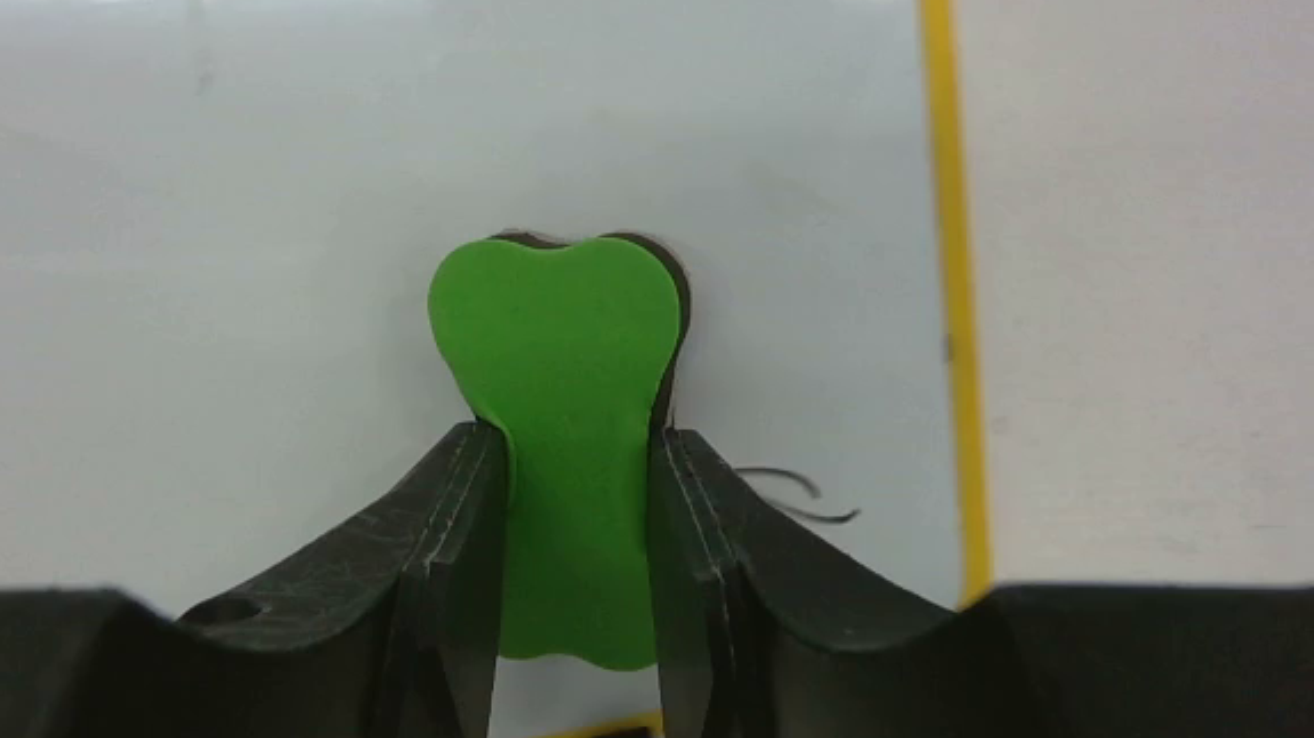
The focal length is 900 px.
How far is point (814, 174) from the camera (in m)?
0.156
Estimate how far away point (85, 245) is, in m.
0.146
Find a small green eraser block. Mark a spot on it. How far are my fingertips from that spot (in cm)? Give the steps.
Where the fingertips would meet: pixel (560, 434), depth ~ 14.9 cm
Small green eraser block: pixel (561, 337), depth ~ 13.5 cm
Forward = object depth - fingertip depth = 13.5 - 14.9 = -1.4 cm
Right of the fingertips ~ 0.0 cm
Down from the fingertips ~ -1.6 cm
Distance = sqrt(forward**2 + right**2 + down**2) = sqrt((-1.4)**2 + 0.0**2 + (-1.6)**2) = 2.1 cm
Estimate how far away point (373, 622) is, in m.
0.067
